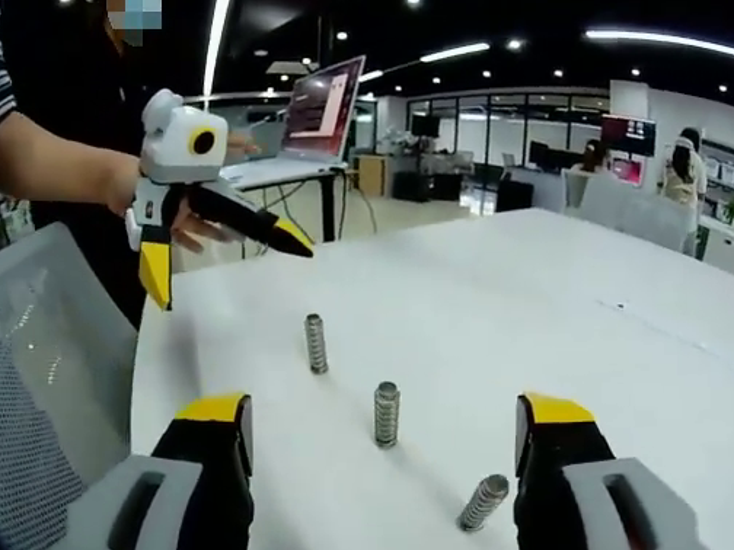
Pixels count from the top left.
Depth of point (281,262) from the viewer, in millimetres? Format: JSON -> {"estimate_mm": 535}
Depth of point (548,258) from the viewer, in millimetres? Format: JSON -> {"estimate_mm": 552}
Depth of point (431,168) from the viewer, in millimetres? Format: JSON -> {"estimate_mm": 4898}
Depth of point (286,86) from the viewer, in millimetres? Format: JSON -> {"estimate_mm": 4841}
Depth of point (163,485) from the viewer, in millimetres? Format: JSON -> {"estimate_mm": 67}
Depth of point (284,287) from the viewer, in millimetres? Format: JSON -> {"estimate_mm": 443}
